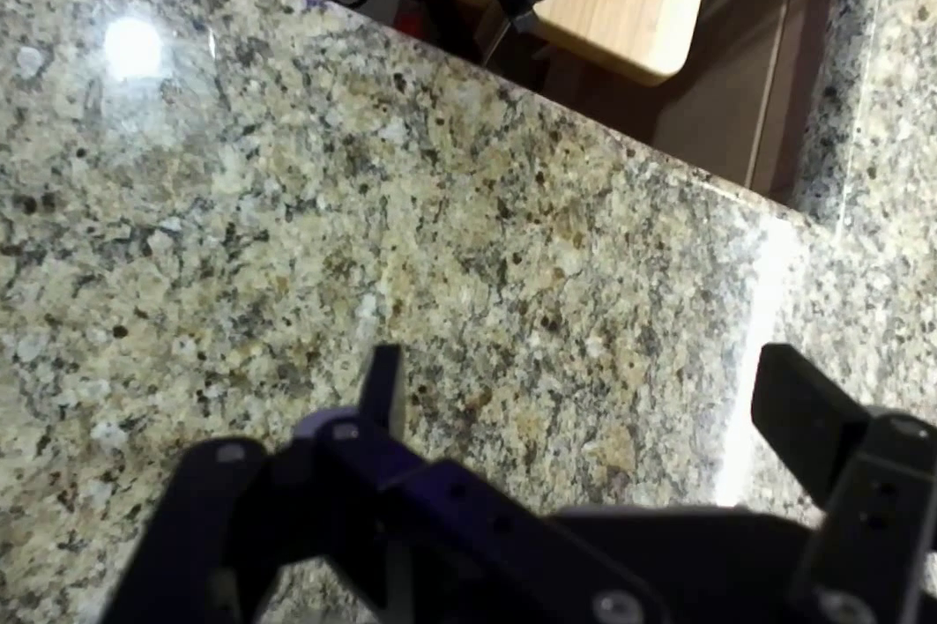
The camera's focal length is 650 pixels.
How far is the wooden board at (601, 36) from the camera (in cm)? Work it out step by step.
True size ≈ 10.4 cm
Edges: (539, 36), (691, 36)
Apparent size = 691 - 539 = 152 px
Depth = focal length × true size / apparent size = 650 × 10.4 / 152 = 44.5 cm
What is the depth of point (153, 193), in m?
0.267
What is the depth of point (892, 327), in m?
0.374
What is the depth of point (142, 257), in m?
0.263
